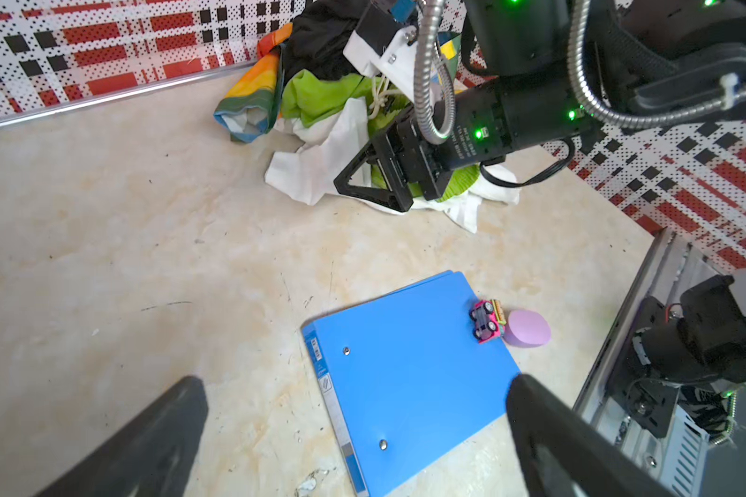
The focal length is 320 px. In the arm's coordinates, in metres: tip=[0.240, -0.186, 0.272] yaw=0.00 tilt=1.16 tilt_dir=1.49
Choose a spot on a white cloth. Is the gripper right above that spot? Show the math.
White cloth: at (300, 173)
Where the gripper would land: (301, 460)
Offset right in the image ≈ -0.033 m
Offset up in the image ≈ 0.325 m
Image right, in the arm's axes = (cos(yaw), sin(yaw)) = (cos(0.00), sin(0.00)) = (1.000, 0.000)
Image up, in the arm's axes = (-sin(yaw), cos(yaw)) = (0.000, 1.000)
Move = offset right * image right + offset up * image up = -0.033 * (1.000, 0.000) + 0.325 * (0.000, 1.000) = (-0.033, 0.325) m
New position = tip + move = (0.240, -0.186) + (-0.033, 0.325) = (0.207, 0.139) m
Distance to move = sqrt((-0.033)^2 + 0.325^2) = 0.327 m
Lined up (within 0.02 m)? 0.327 >= 0.02, so no
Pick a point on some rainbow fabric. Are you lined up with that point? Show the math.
Rainbow fabric: at (247, 108)
Where the gripper would land: (301, 460)
Offset right in the image ≈ -0.112 m
Offset up in the image ≈ 0.356 m
Image right, in the arm's axes = (cos(yaw), sin(yaw)) = (cos(0.00), sin(0.00)) = (1.000, 0.000)
Image up, in the arm's axes = (-sin(yaw), cos(yaw)) = (0.000, 1.000)
Move = offset right * image right + offset up * image up = -0.112 * (1.000, 0.000) + 0.356 * (0.000, 1.000) = (-0.112, 0.356) m
New position = tip + move = (0.240, -0.186) + (-0.112, 0.356) = (0.128, 0.170) m
Distance to move = sqrt((-0.112)^2 + 0.356^2) = 0.373 m
Lined up (within 0.02 m)? 0.373 >= 0.02, so no
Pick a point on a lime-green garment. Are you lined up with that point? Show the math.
Lime-green garment: at (316, 99)
Where the gripper would land: (301, 460)
Offset right in the image ≈ -0.021 m (as if seen from straight overhead; perspective puts the point's pixel right of the landing spot)
Offset up in the image ≈ 0.366 m
Image right, in the arm's axes = (cos(yaw), sin(yaw)) = (cos(0.00), sin(0.00)) = (1.000, 0.000)
Image up, in the arm's axes = (-sin(yaw), cos(yaw)) = (0.000, 1.000)
Move = offset right * image right + offset up * image up = -0.021 * (1.000, 0.000) + 0.366 * (0.000, 1.000) = (-0.021, 0.366) m
New position = tip + move = (0.240, -0.186) + (-0.021, 0.366) = (0.219, 0.180) m
Distance to move = sqrt((-0.021)^2 + 0.366^2) = 0.367 m
Lined up (within 0.02 m)? 0.367 >= 0.02, so no
